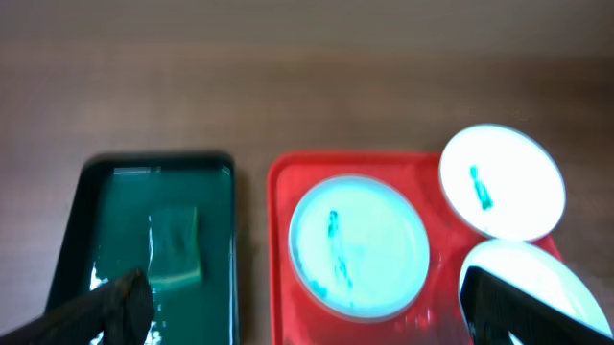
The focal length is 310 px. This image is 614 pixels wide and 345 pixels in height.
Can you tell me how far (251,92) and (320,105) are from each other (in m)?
0.123

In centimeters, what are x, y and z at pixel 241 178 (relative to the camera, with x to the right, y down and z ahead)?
(-9.7, 0.8, 45.4)

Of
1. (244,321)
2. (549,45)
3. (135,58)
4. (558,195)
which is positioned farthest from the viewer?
(549,45)

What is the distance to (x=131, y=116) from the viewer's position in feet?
1.593

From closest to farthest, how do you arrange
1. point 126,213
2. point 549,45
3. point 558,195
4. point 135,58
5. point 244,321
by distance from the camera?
point 244,321 → point 126,213 → point 558,195 → point 135,58 → point 549,45

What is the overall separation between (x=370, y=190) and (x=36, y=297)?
1.386 feet

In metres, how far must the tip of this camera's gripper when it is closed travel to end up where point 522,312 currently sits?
0.056

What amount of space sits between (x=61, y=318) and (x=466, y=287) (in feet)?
0.338

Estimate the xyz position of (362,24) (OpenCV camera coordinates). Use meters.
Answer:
(0.100, -0.275, 0.572)

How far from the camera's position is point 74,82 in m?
0.505

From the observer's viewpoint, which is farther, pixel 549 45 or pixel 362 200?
pixel 549 45

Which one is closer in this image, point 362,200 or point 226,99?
point 362,200

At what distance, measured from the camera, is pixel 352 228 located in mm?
428

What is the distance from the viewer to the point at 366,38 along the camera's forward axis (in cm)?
60.0

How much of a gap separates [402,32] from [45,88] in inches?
24.67

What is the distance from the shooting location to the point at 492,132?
0.500 meters

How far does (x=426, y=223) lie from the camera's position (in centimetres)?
44.9

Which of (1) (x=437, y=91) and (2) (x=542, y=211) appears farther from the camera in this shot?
(1) (x=437, y=91)

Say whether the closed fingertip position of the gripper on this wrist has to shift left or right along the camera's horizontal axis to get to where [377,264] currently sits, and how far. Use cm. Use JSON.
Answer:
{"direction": "right", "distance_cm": 9.1}

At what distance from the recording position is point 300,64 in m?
0.598

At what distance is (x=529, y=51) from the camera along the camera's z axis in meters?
0.690

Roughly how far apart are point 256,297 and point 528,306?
343 millimetres

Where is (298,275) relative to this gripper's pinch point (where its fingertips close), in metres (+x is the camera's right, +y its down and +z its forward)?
(-0.010, 0.092, 0.288)

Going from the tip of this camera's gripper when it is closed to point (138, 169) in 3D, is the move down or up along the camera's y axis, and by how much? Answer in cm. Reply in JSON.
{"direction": "up", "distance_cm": 3.9}

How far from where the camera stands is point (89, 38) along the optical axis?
0.557 meters

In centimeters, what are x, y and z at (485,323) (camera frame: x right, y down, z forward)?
(4.8, 4.1, 8.3)

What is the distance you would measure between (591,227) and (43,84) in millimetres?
902
